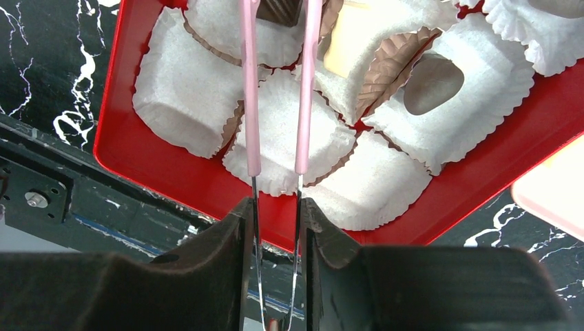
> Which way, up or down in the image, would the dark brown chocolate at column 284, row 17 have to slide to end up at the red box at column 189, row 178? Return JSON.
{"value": "down"}
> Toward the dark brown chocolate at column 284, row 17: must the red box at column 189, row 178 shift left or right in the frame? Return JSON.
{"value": "right"}
